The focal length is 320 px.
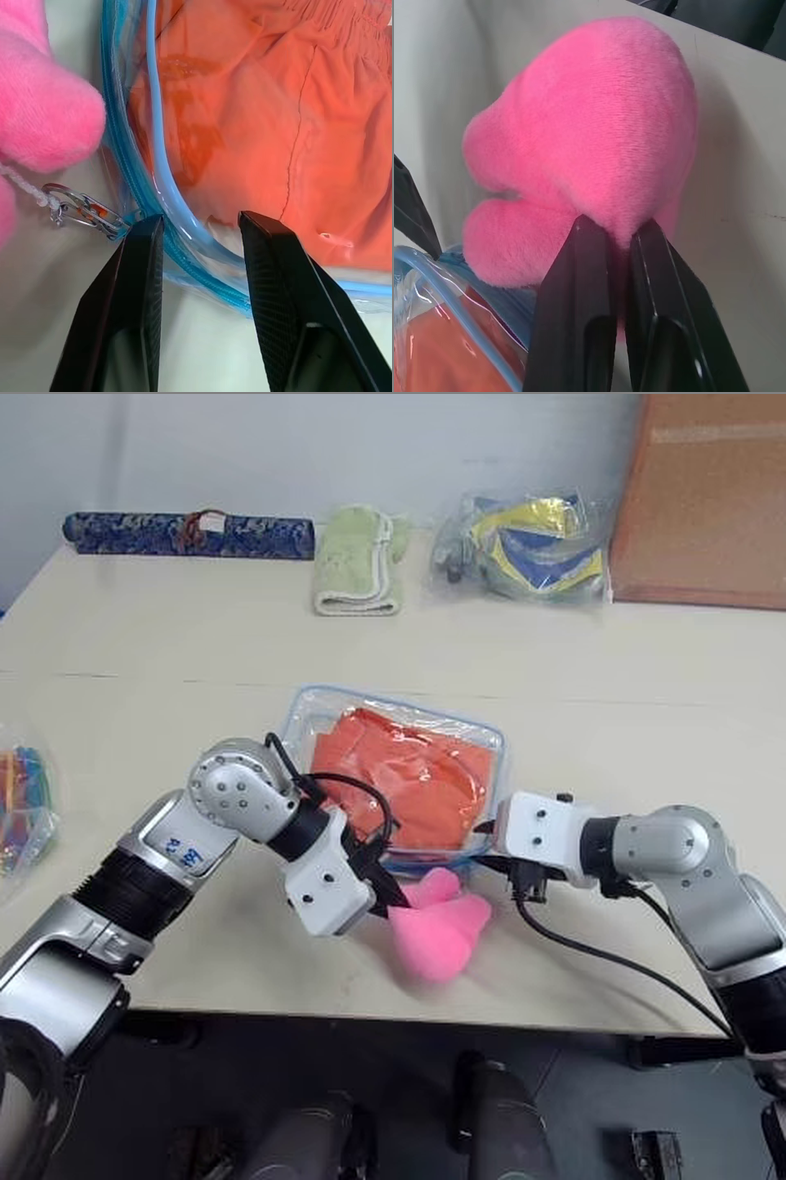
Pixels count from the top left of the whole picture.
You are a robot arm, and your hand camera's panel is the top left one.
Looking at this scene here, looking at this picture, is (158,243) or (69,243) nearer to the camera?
(158,243)

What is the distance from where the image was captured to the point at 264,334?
7.7 cm

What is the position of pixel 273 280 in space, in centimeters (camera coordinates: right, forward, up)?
(1.7, 7.0, -1.8)

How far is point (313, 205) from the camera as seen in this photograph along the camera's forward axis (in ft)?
0.471

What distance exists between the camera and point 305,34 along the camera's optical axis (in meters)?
0.162

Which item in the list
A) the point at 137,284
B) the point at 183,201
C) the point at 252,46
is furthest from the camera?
the point at 252,46

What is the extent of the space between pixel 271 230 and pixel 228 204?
0.132 ft

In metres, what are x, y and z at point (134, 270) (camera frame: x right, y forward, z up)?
(-0.013, 0.068, -0.016)

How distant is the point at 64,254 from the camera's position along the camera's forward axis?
0.105 meters

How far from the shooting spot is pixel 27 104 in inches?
2.98

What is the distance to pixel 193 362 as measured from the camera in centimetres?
11.4

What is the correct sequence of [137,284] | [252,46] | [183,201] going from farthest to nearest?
1. [252,46]
2. [183,201]
3. [137,284]

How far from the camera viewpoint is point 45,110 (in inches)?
3.05

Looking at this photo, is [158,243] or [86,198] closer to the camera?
[158,243]

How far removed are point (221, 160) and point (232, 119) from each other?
0.74 inches

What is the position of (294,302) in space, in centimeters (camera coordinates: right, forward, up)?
(1.9, 6.2, -2.1)

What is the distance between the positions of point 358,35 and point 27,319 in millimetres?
209

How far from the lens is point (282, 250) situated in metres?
0.072

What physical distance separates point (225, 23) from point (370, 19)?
4.16 inches

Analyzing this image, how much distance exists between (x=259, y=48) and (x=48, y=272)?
130mm

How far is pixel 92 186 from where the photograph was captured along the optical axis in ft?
0.359

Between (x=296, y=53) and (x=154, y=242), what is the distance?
0.422 feet

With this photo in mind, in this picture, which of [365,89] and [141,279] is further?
[365,89]
